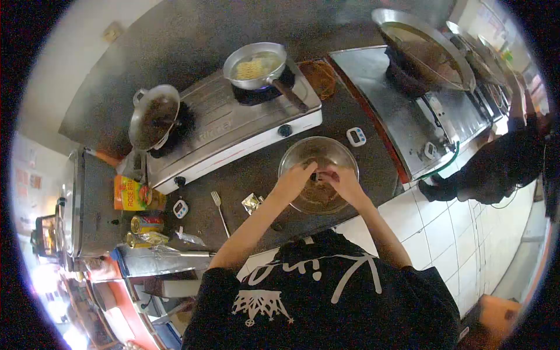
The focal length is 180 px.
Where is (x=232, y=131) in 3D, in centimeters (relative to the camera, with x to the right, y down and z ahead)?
(-16.9, -14.7, 56.5)

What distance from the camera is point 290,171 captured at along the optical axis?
0.445 metres

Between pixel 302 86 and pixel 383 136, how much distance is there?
0.351 m

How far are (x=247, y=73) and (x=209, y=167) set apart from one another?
13.54 inches

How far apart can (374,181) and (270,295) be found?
0.507 metres

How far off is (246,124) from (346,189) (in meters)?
0.370

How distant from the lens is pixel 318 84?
2.100 feet

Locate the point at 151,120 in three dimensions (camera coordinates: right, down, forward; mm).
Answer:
(-507, -212, 523)

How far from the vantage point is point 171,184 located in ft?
1.932

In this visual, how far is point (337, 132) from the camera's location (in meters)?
0.602

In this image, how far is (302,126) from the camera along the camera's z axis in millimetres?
567

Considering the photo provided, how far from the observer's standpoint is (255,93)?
56.6 centimetres

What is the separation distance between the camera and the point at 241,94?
572 mm

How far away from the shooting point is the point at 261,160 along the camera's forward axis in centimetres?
63.9

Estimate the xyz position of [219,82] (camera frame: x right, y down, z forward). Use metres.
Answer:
(-0.250, -0.362, 0.591)

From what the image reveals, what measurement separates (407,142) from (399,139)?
42 mm

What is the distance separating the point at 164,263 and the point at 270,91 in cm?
84.8

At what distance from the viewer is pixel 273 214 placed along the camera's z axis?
41.2 cm
